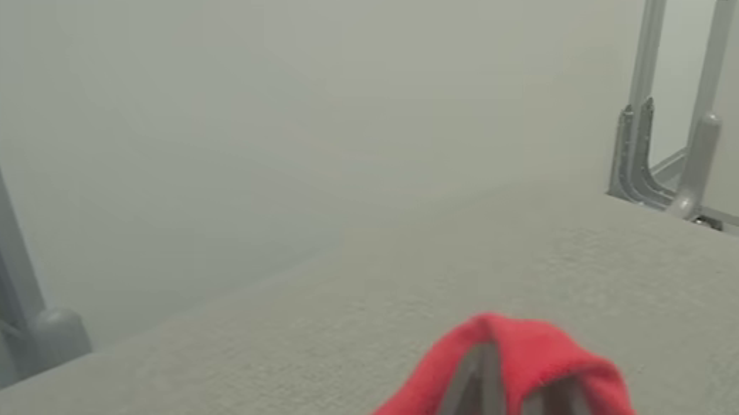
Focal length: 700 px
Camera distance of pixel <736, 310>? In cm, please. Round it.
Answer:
39 cm
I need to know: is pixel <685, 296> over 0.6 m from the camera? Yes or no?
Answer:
No
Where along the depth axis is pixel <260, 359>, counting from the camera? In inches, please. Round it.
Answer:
15 in
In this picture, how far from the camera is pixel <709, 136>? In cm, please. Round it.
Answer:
112 cm
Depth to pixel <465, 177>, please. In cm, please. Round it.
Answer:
98 cm
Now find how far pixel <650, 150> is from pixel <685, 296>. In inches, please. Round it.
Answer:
37 in
